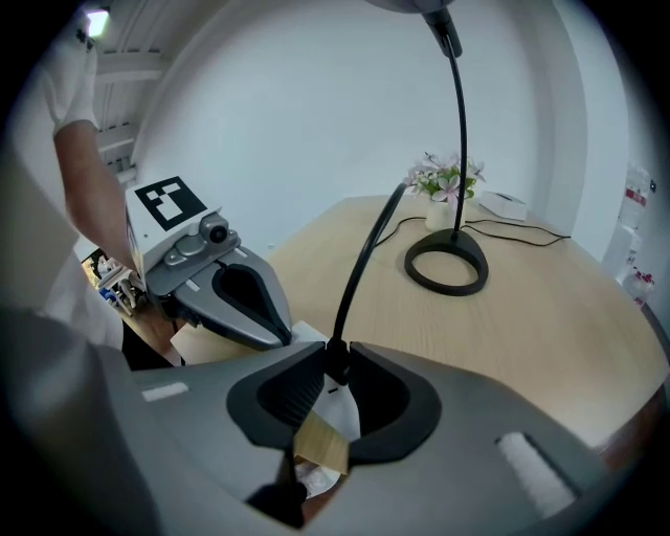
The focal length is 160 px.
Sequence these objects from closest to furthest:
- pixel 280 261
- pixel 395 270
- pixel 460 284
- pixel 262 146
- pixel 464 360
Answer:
pixel 464 360, pixel 460 284, pixel 395 270, pixel 280 261, pixel 262 146

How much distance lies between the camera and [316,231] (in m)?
0.474

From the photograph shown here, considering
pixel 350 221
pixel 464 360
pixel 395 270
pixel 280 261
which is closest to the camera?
pixel 464 360

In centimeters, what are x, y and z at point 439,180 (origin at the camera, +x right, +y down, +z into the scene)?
(20.8, -17.2, 26.4)

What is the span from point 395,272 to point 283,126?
107.9cm

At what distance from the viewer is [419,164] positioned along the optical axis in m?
0.300

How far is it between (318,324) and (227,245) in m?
0.139

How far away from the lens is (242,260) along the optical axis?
0.150 m

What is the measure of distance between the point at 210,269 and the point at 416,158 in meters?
0.921

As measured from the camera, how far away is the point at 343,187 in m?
0.873

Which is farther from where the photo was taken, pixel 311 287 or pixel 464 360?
pixel 311 287

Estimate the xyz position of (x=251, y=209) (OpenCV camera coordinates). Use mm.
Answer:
(-712, -473, 1204)

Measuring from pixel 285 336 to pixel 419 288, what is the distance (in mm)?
188

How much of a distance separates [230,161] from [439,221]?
1466 millimetres

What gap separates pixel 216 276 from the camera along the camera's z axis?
124 millimetres

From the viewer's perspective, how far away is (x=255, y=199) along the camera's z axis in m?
1.127

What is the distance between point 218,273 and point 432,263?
1.011 ft

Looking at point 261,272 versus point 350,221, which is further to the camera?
point 350,221

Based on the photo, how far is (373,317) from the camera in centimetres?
18.6

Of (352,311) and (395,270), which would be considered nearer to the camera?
(352,311)

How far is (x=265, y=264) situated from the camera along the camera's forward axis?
6.41 inches

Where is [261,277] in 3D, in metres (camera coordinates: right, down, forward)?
(-0.074, 0.012, 0.147)

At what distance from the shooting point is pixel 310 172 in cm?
87.7
